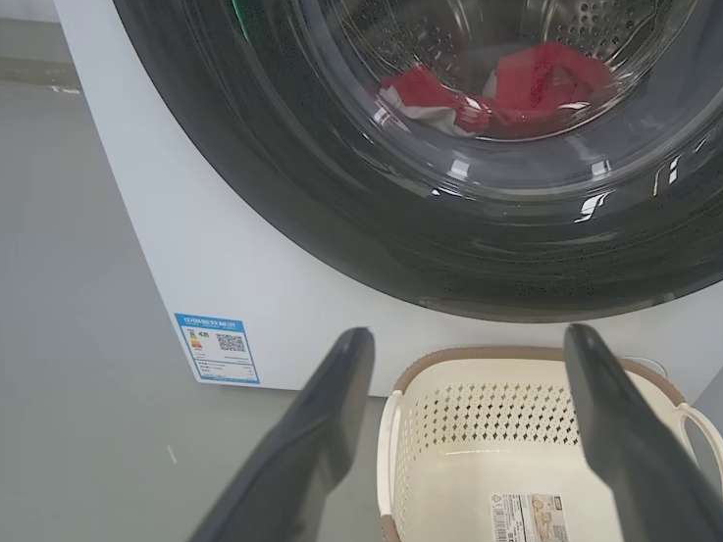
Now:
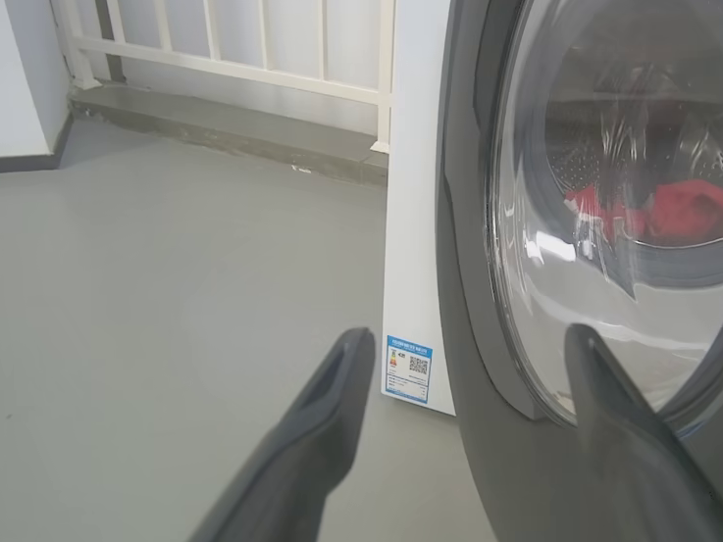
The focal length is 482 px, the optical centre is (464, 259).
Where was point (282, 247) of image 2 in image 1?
[48, 202]
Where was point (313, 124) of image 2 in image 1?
hidden
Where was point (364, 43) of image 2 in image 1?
out of view
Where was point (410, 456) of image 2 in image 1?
[243, 453]
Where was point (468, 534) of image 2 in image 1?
[323, 537]
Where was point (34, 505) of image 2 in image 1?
out of view
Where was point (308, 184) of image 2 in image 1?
[83, 111]
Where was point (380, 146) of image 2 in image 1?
hidden
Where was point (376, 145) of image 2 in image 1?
hidden
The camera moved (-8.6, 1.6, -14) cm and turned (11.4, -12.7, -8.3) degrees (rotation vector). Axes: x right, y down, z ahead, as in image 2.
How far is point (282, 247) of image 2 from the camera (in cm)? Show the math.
In image 1: (48, 202)
Lens distortion: too large to triangulate
Estimated depth ≈ 103.7 cm
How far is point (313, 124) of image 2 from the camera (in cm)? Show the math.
In image 1: hidden, so can't triangulate
Estimated depth ≈ 136.6 cm
